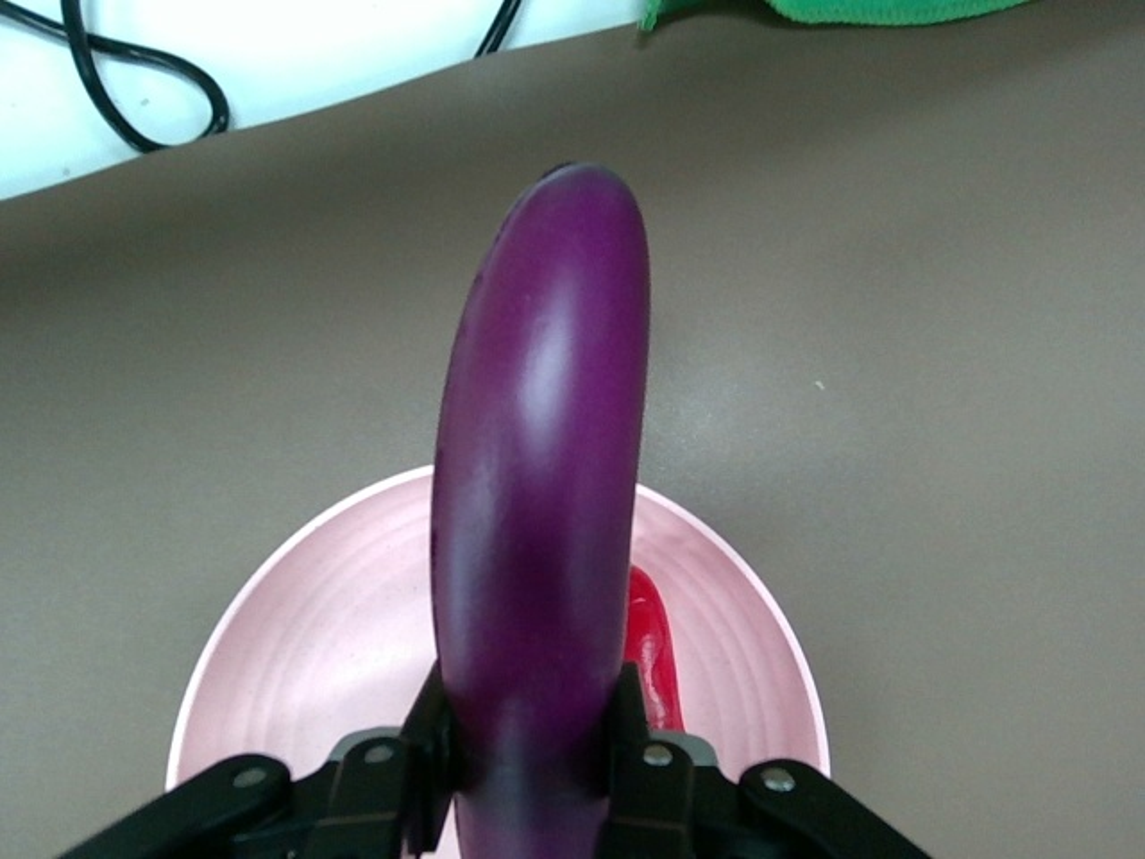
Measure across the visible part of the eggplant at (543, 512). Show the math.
Physical span ~ 3.6 cm
Edge pixels: (431, 503), (630, 520)
Apparent span = sqrt((630 - 431)**2 + (520 - 503)**2) = 200 px
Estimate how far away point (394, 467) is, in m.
0.238
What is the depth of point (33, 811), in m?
0.220
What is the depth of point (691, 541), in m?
0.216
